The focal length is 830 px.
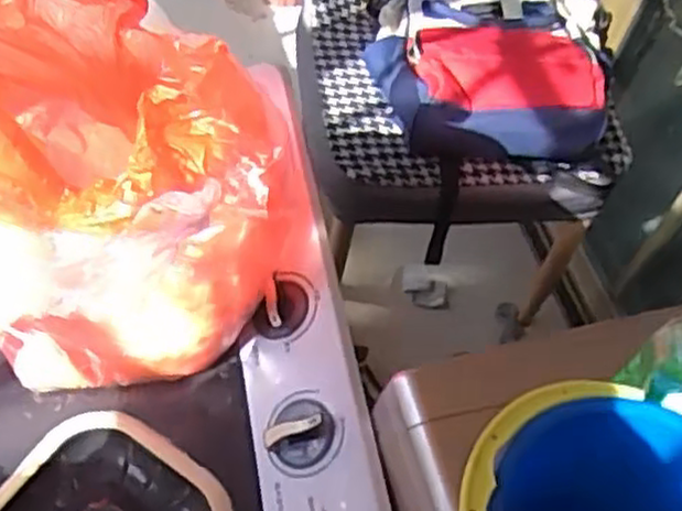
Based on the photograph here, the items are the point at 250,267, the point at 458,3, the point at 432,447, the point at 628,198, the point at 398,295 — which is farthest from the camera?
the point at 398,295

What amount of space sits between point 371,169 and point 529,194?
8.67 inches

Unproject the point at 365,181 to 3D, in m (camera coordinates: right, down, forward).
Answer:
(0.033, -0.102, 1.126)

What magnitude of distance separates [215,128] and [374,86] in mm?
576

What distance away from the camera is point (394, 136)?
116.5cm

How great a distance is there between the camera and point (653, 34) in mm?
1261

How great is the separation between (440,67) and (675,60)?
0.480 meters

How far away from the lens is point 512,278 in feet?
4.946

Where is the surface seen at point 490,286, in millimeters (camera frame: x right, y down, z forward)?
(273, 56, 1533)

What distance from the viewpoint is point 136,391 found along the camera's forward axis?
678 millimetres

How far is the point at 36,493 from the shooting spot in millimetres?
629

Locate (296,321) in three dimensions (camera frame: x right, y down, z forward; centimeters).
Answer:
(-3.7, 5.4, 69.0)

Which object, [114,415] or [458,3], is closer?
[114,415]

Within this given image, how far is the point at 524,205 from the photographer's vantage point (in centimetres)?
117.2

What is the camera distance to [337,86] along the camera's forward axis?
1.208 m

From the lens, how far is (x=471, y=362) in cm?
56.3

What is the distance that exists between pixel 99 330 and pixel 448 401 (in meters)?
0.272

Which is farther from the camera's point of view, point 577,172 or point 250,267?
point 577,172

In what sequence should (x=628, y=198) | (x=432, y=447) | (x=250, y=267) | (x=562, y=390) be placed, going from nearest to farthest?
(x=562, y=390)
(x=432, y=447)
(x=250, y=267)
(x=628, y=198)

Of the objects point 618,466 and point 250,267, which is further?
point 250,267

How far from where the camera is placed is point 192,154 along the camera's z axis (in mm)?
663

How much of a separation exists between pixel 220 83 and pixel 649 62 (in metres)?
0.927

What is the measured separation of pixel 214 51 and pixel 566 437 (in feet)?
1.235
